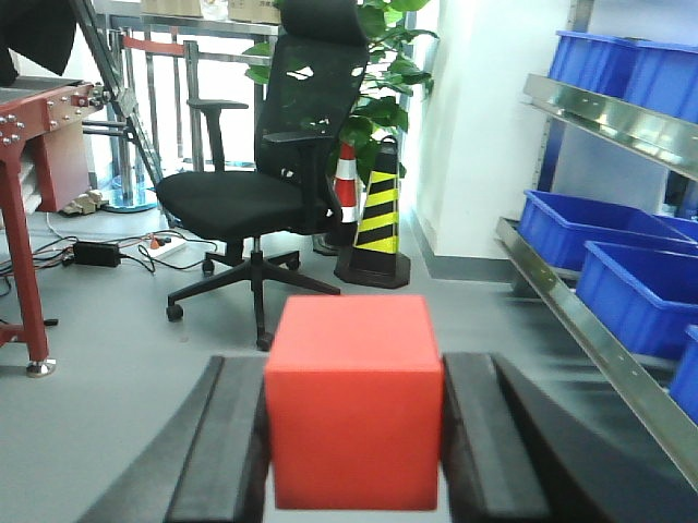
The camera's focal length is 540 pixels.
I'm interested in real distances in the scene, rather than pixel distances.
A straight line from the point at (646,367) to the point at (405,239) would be 1.55 meters long.
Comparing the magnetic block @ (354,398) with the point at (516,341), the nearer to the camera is the magnetic block @ (354,398).
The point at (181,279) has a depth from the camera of 2.21 meters.
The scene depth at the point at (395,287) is 2.27 meters.
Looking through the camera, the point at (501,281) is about 2.34 meters away.
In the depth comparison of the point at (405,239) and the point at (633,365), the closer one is the point at (633,365).
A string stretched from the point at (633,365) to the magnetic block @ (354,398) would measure 1.36 meters.
